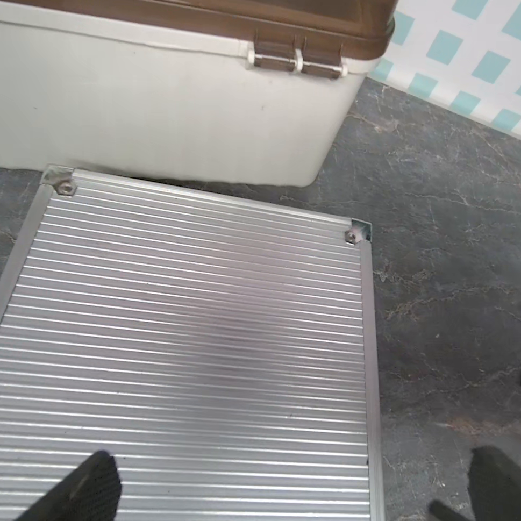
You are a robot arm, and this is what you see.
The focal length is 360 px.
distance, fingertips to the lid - 19.3 cm.
